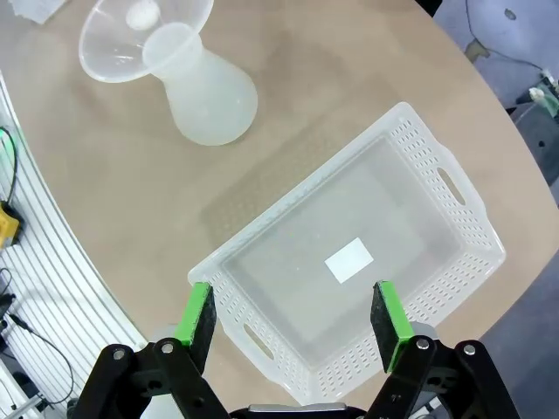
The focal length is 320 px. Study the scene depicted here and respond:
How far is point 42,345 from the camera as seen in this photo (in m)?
0.537

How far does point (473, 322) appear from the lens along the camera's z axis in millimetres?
373

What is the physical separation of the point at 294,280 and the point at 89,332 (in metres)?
0.462

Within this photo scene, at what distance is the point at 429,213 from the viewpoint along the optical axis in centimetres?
37.0

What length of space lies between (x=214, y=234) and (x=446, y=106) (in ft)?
1.137

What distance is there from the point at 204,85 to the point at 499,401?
0.912 ft

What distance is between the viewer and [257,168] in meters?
0.376

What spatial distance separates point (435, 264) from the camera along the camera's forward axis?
0.372 meters

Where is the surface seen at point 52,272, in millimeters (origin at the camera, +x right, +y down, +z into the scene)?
(-476, 120, 531)

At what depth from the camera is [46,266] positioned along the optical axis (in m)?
0.531

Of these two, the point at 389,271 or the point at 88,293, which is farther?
the point at 88,293

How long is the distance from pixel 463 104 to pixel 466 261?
21.2 cm

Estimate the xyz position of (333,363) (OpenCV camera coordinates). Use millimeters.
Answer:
(68, 194, 378)

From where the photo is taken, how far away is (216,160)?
377 mm

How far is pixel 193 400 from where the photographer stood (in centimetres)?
7.2

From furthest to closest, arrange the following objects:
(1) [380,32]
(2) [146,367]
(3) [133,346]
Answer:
1. (3) [133,346]
2. (1) [380,32]
3. (2) [146,367]

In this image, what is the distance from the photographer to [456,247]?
1.217ft

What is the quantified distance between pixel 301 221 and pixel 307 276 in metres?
0.067

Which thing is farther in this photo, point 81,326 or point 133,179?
point 81,326

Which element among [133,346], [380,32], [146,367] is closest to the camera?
[146,367]

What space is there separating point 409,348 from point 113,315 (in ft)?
1.926

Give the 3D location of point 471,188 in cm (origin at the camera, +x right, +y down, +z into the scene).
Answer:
(20.5, -2.9, 29.8)

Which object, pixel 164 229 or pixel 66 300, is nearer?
pixel 164 229
